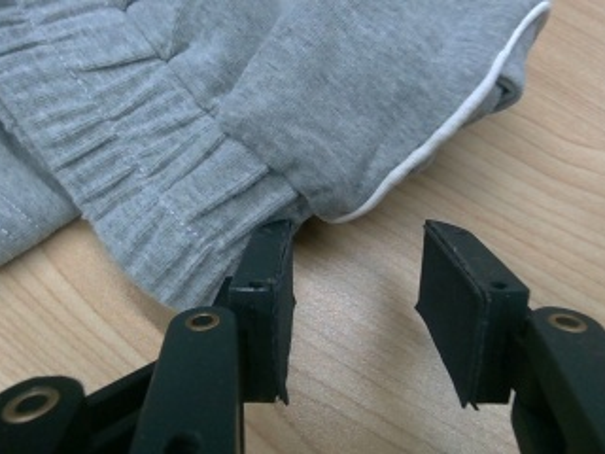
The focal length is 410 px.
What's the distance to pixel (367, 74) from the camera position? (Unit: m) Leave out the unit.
0.119
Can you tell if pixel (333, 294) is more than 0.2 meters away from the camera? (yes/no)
no
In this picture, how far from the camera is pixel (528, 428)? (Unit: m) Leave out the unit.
0.065
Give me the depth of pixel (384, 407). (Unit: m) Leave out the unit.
0.110
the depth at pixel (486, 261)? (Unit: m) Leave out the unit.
0.079
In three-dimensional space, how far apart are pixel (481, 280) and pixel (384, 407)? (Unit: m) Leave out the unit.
0.056
